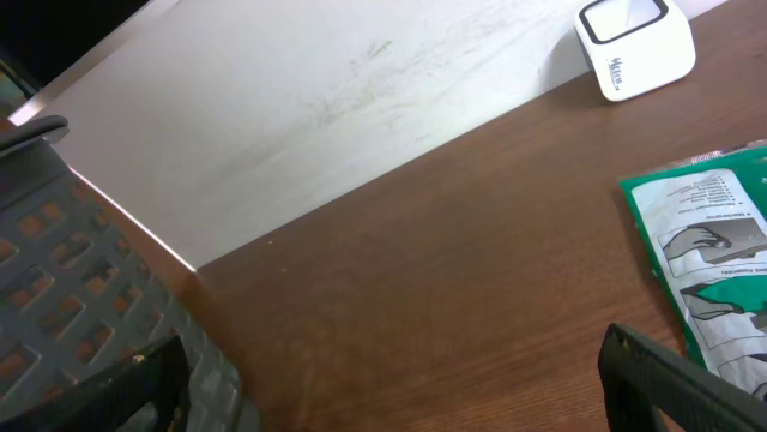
[INFO] the packet seen at (699, 199) sideways correction: right 21.7 cm
